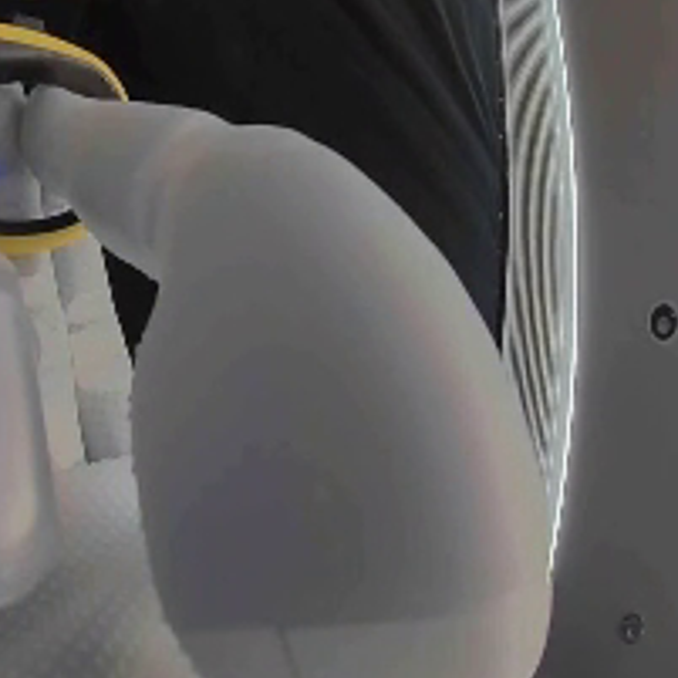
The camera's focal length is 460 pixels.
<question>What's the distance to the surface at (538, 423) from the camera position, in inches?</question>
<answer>Approximately 52.4 in.</answer>
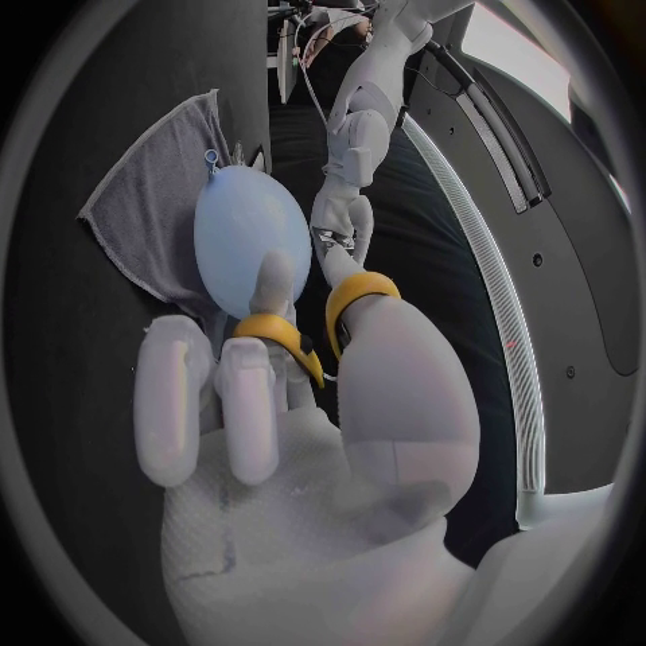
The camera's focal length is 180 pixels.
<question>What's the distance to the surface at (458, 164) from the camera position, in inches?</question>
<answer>Approximately 47.8 in.</answer>
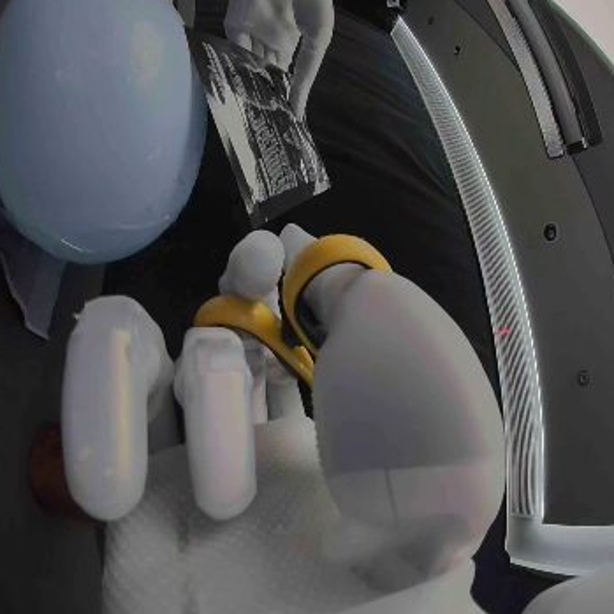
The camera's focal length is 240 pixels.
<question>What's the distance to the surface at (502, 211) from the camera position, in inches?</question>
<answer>Approximately 43.1 in.</answer>
